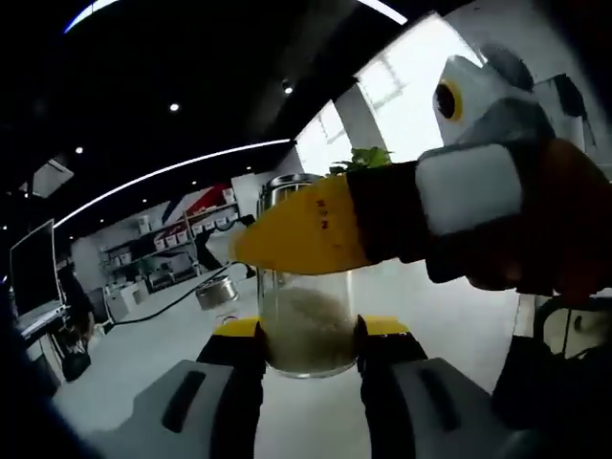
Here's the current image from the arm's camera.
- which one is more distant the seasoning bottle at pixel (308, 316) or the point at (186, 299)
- the point at (186, 299)
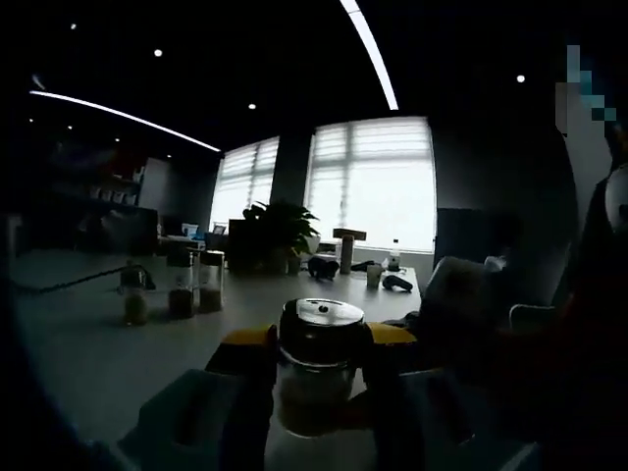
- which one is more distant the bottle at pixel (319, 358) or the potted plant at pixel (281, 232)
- the potted plant
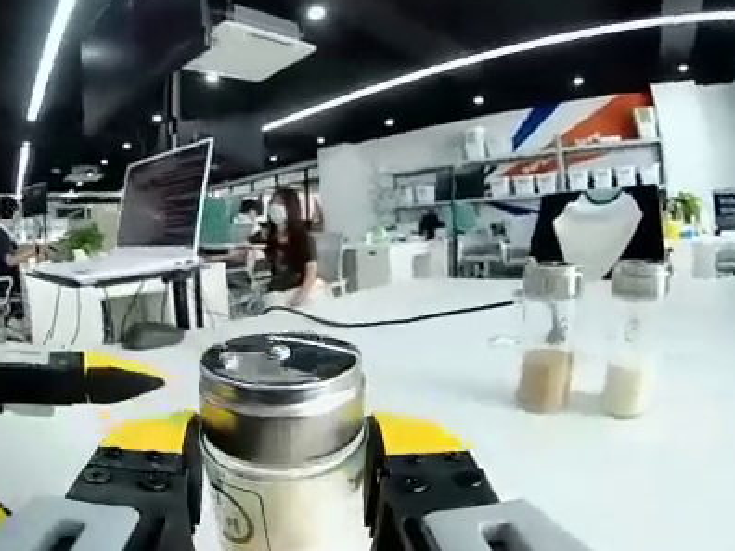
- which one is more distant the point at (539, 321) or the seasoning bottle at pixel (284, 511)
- the point at (539, 321)
